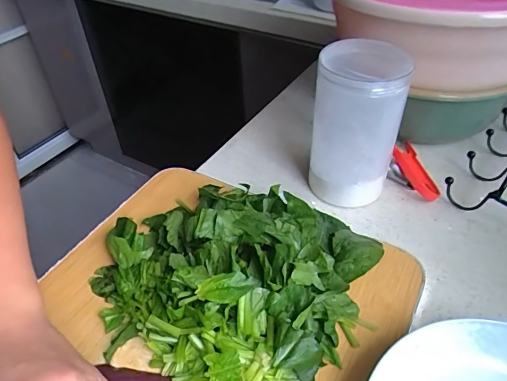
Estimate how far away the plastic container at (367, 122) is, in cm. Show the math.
Opposite edges: (371, 39), (334, 206)
Actual span ≈ 17.3 cm
Span in pixels = √((371 - 334)² + (206 - 39)²) = 171 px
Focal length ≈ 410 px
Depth = focal length × actual span / span in pixels = 410 × 17.3 / 171 = 41.5 cm
